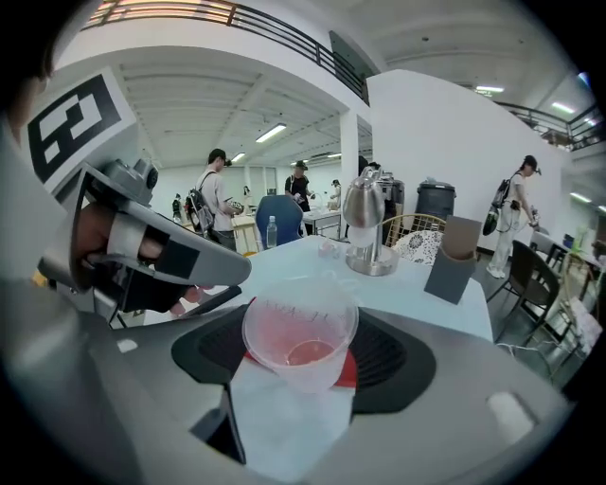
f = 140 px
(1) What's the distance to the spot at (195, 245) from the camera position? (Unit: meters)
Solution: 0.08
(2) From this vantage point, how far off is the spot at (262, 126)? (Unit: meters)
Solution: 2.89
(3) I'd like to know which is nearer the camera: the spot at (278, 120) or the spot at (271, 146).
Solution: spot at (278, 120)
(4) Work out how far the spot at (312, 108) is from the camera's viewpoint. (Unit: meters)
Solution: 2.29
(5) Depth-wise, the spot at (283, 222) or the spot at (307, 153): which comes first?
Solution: spot at (283, 222)
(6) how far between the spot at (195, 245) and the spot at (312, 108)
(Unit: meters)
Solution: 3.45
